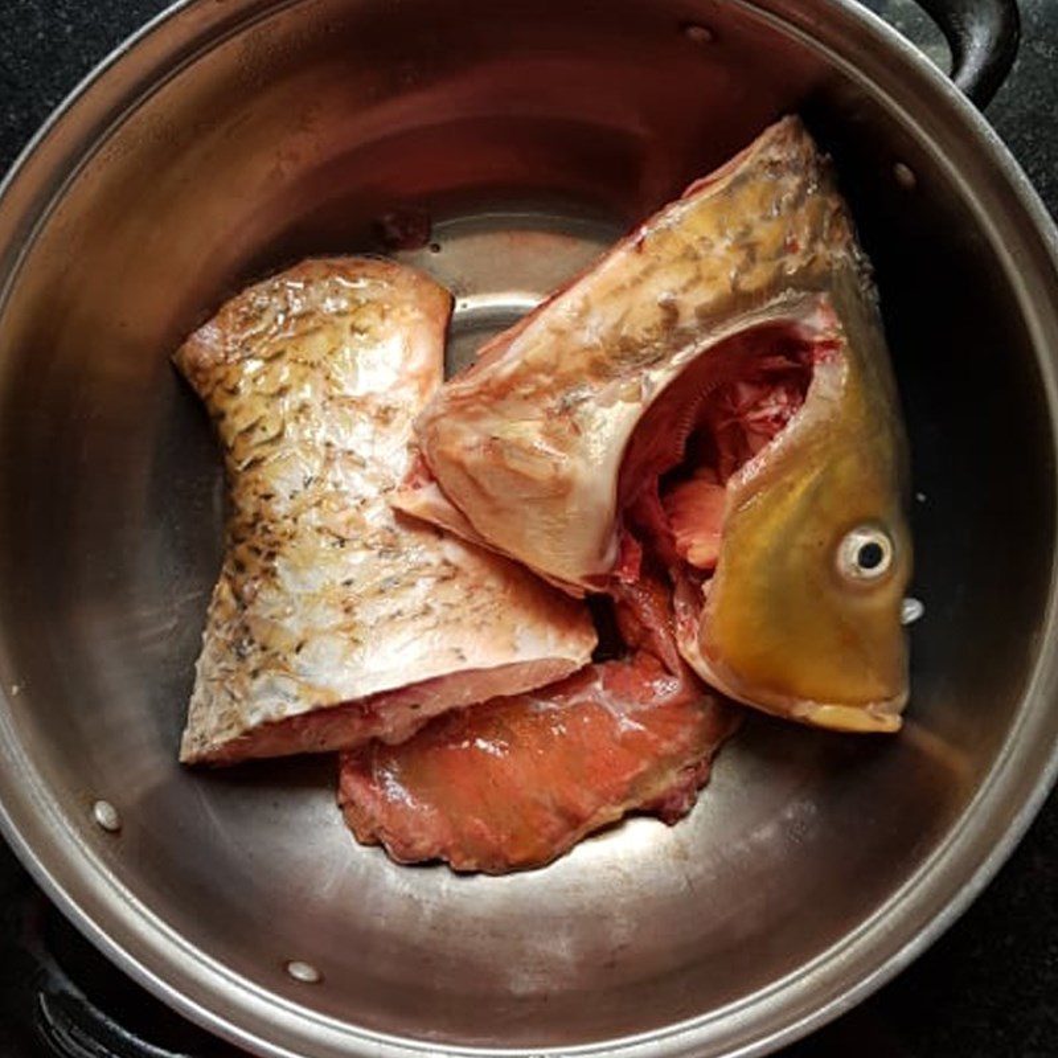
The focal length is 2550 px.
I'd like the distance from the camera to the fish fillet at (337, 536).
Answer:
~28.2 in
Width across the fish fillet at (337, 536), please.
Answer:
~4.0 in
